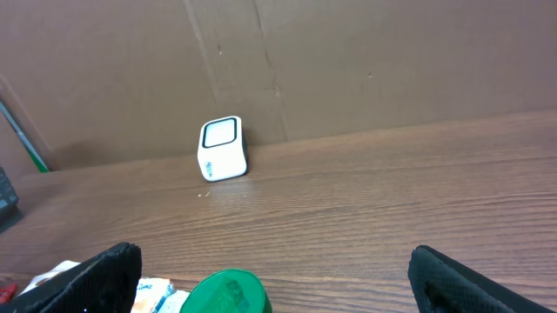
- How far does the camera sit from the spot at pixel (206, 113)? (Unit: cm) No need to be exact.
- Its depth is about 67 cm.
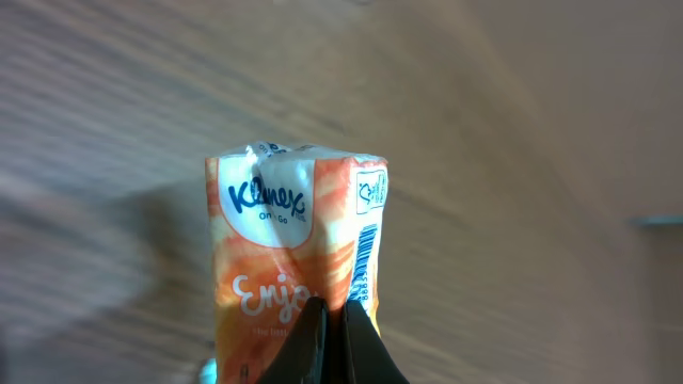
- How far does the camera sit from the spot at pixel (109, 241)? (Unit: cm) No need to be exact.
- Its depth is about 16 cm.
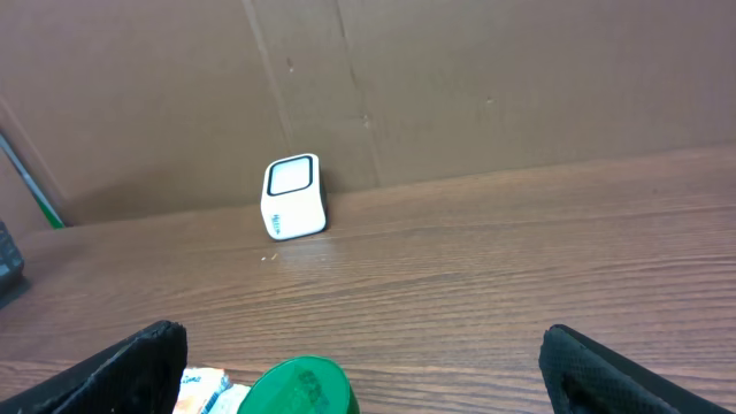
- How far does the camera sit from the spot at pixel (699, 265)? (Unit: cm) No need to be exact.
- Its depth is about 32 cm.
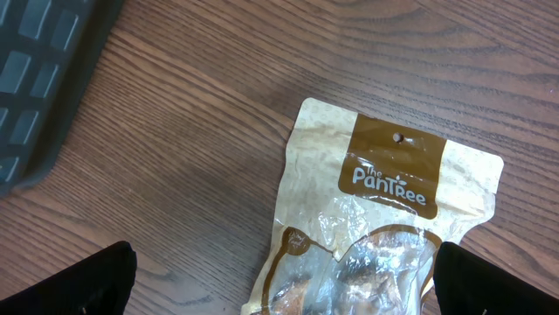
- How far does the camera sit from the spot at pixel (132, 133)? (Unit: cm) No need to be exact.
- Its depth is about 24 cm.
